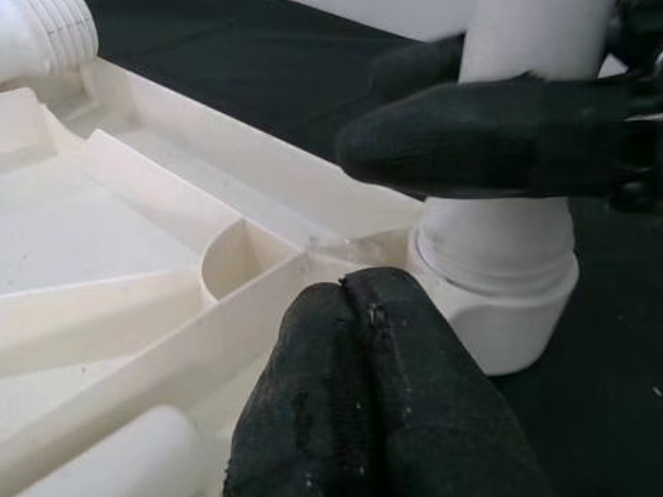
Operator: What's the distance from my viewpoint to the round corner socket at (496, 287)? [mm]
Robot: ~176 millimetres.
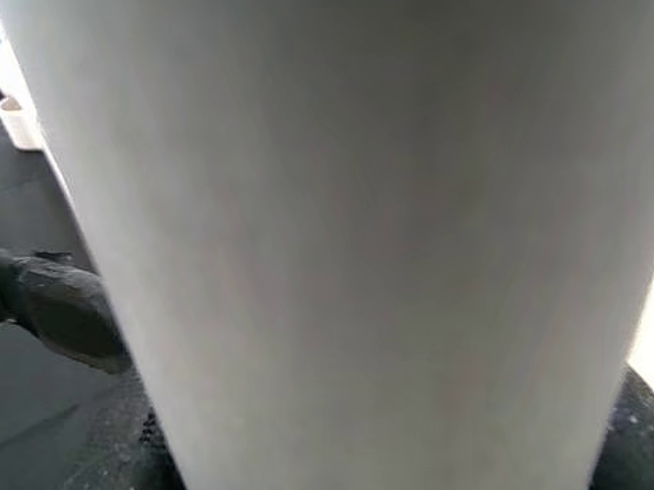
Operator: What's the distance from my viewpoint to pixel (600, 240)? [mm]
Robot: ~44 millimetres.
